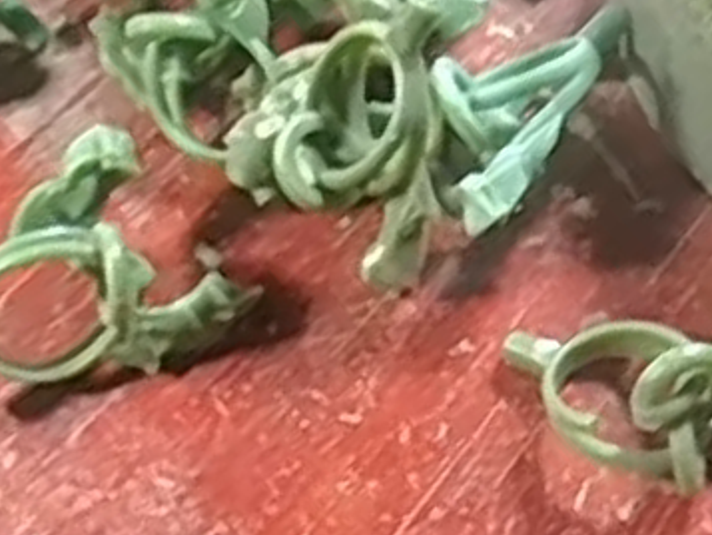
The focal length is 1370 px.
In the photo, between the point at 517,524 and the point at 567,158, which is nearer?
the point at 517,524

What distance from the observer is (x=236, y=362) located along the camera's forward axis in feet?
0.734

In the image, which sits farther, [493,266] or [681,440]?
[493,266]

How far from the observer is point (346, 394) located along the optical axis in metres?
0.219

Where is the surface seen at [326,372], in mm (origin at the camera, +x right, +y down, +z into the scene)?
(-4, 17, 221)

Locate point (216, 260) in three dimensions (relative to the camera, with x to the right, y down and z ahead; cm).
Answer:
(-2.3, -0.1, 23.2)

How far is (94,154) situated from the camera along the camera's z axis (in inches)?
8.67

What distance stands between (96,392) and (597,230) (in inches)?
3.31

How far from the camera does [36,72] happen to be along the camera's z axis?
253 millimetres

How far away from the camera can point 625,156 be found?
0.745 feet

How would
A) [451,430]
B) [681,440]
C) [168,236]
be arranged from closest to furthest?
[681,440]
[451,430]
[168,236]

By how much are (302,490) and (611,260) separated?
60mm

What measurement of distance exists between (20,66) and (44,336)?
0.053 meters

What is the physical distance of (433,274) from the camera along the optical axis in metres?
0.225

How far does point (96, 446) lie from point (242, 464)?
2.3cm

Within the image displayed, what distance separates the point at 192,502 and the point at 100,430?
2.0 cm

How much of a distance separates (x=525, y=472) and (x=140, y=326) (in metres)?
0.064

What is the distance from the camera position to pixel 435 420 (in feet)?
0.703

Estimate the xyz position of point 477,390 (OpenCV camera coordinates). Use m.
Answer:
(0.019, 0.019, 0.215)

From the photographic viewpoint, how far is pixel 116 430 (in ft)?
0.731

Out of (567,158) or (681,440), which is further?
(567,158)

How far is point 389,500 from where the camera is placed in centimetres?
21.0

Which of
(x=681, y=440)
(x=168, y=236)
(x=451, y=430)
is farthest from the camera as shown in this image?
(x=168, y=236)
